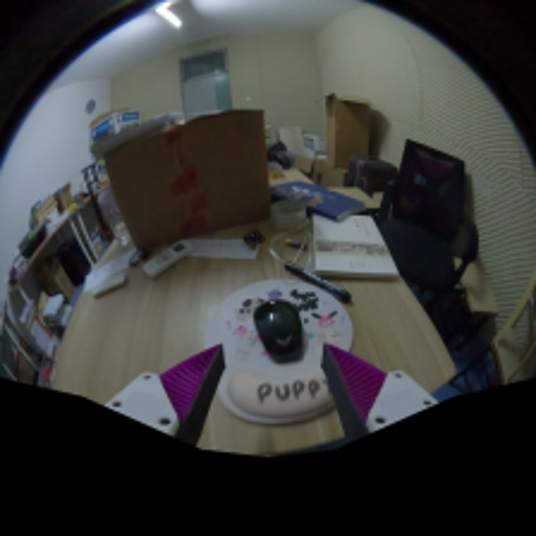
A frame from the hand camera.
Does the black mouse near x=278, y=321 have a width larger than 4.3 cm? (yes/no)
yes

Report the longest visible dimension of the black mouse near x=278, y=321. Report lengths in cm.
8.6

